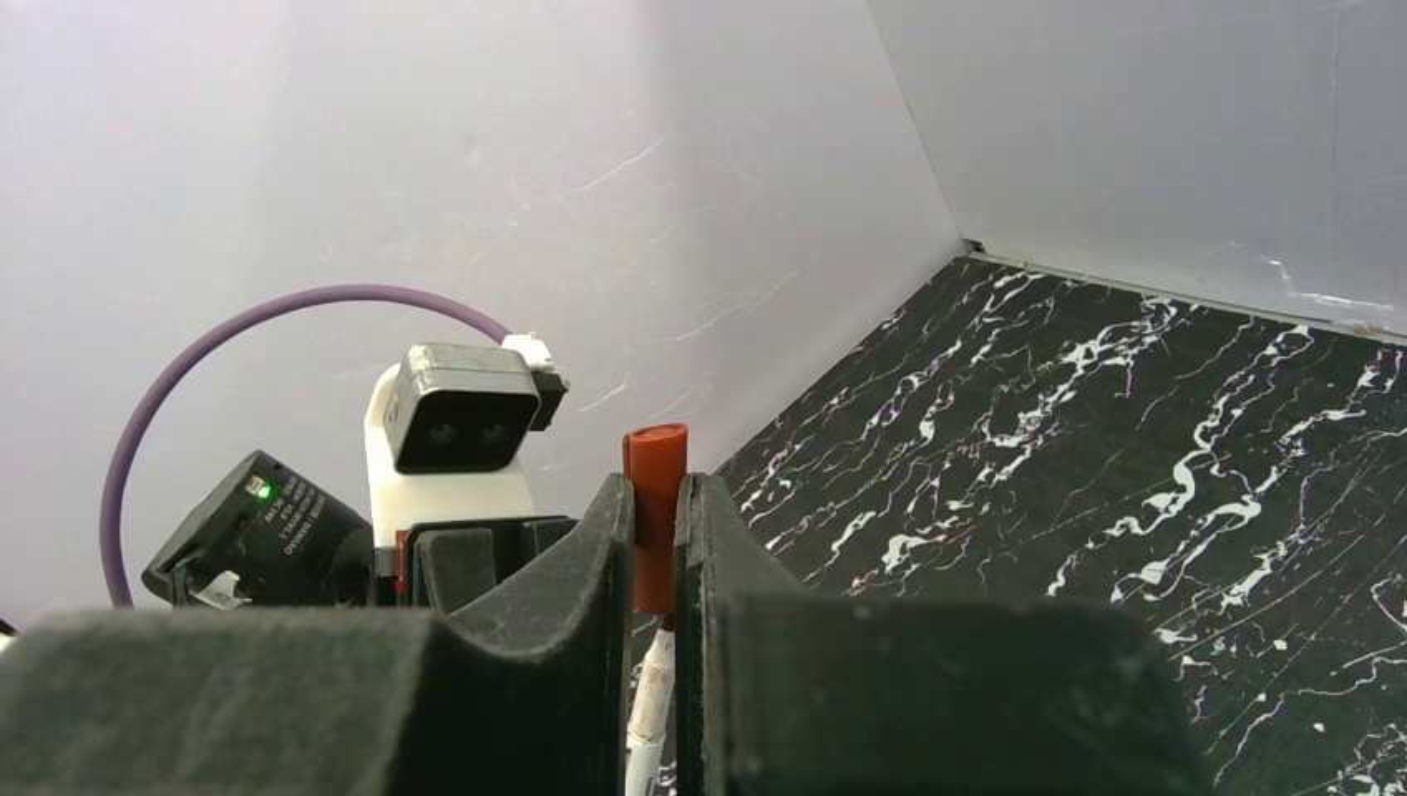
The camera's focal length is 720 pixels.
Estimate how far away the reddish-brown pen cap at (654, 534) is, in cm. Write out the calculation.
Real size ≈ 3.6 cm
Edge pixels: (654, 427), (654, 612)
Apparent size = 612 - 427 = 185 px
Depth = focal length · real size / apparent size = 720 · 3.6 / 185 = 14.0 cm
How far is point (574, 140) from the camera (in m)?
0.672
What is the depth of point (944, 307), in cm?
81.9
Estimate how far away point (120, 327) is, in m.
0.574
